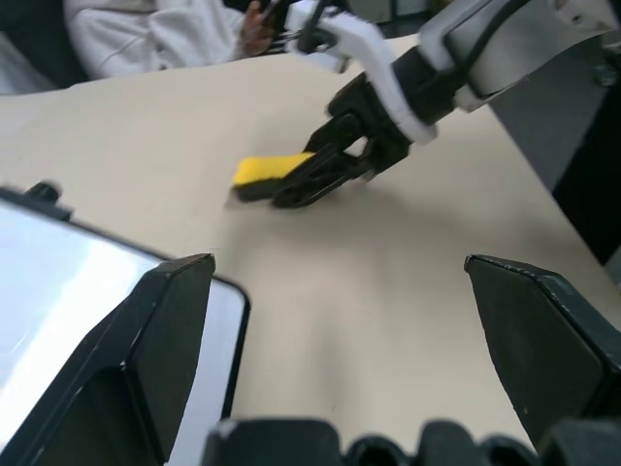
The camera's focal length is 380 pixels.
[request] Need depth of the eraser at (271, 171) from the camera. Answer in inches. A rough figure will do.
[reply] 12 in
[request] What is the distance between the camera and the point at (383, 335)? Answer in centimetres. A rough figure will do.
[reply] 21 cm
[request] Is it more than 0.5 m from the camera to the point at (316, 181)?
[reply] nope
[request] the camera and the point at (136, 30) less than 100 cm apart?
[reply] yep
